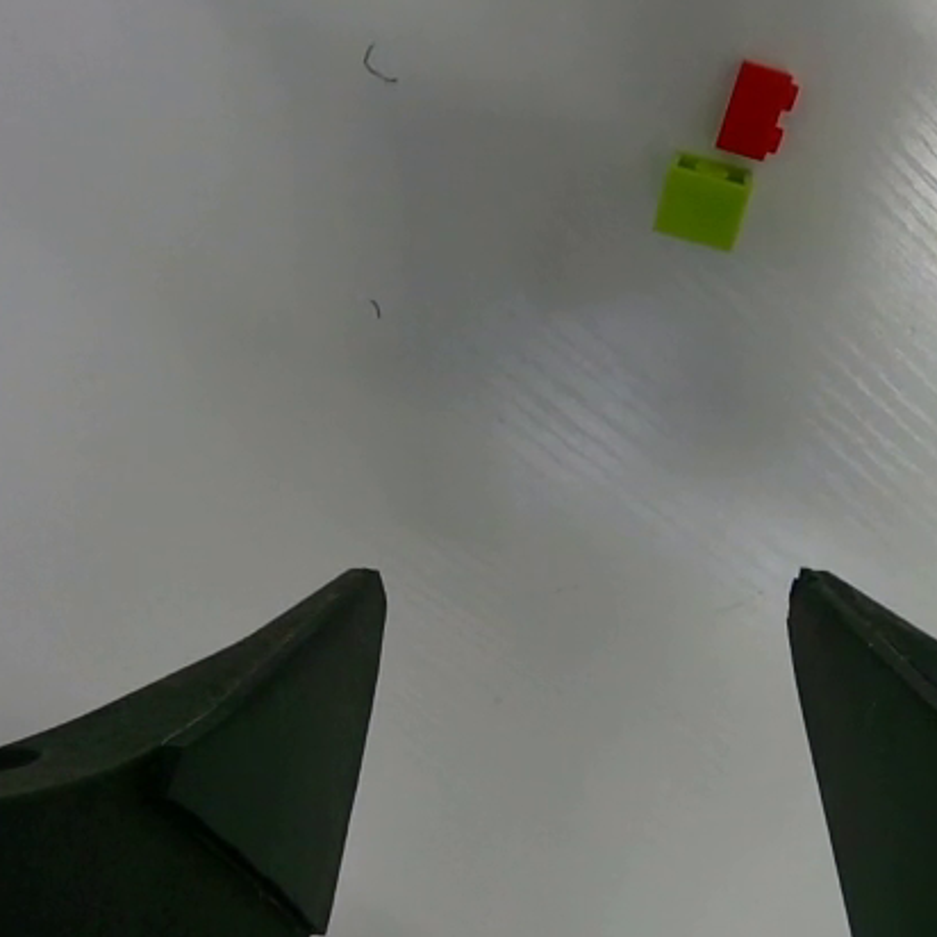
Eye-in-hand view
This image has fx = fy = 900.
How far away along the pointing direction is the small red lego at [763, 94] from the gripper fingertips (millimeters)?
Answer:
Approx. 76 millimeters.
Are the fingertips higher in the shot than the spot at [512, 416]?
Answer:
No.
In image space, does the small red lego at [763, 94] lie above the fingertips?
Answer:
Yes.
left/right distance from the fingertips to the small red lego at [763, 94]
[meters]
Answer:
Looks like 0.033 meters to the right.
